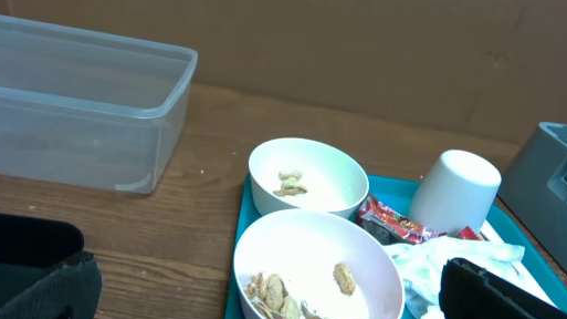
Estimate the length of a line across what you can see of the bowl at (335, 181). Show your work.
Actual size ≈ 11.7 cm
Edges: (251, 175), (367, 180)
Size in pixels = √((367 - 251)² + (180 - 175)²) = 116 px
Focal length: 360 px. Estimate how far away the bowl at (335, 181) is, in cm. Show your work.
Distance = focal length × actual size / size in pixels = 360 × 11.7 / 116 = 36.3 cm
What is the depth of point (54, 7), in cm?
56.8
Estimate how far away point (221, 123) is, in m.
0.506
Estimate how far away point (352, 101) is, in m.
0.615
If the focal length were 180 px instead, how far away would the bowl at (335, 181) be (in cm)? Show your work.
Distance = focal length × actual size / size in pixels = 180 × 11.7 / 116 = 18.2 cm
